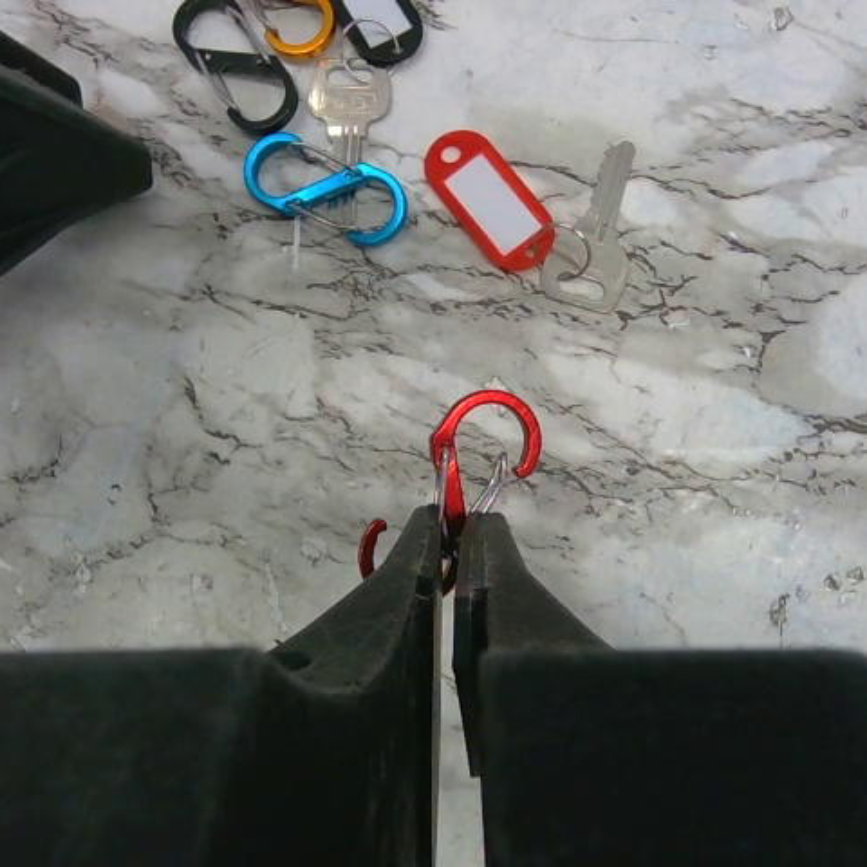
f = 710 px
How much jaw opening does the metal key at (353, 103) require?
22 mm
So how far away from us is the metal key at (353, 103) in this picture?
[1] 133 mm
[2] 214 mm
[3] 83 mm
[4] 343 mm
[2] 214 mm
